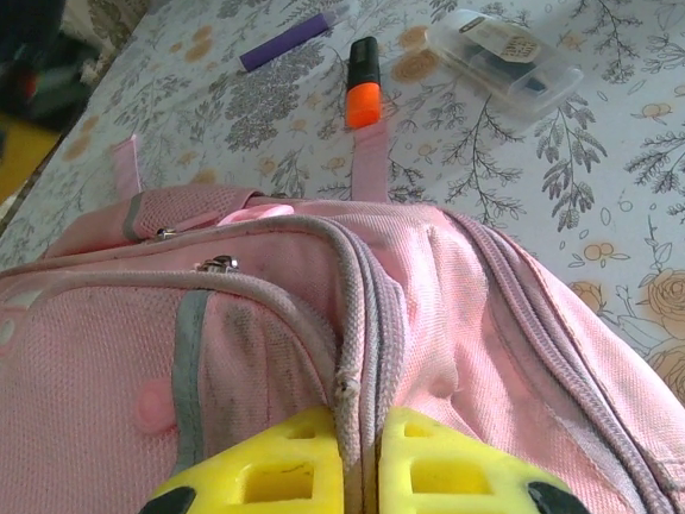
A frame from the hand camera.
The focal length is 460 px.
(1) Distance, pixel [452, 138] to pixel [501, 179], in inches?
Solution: 2.0 in
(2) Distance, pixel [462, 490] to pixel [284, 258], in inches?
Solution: 3.0 in
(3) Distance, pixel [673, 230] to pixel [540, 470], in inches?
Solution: 8.1 in
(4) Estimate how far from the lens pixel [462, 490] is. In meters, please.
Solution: 0.072 m
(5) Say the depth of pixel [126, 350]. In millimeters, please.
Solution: 139 mm
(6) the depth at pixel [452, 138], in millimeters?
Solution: 309 mm
